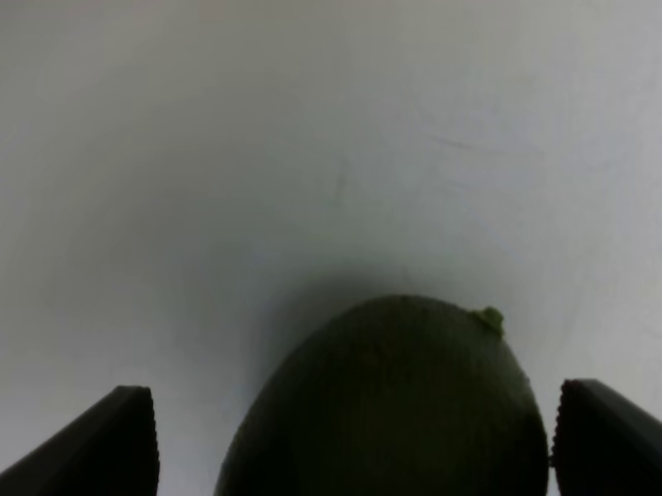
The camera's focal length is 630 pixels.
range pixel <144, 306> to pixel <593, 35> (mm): 119
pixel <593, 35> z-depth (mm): 141
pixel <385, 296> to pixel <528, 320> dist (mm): 38
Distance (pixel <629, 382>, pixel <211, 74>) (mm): 123
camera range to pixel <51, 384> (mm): 150
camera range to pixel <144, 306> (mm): 148
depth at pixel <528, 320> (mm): 152
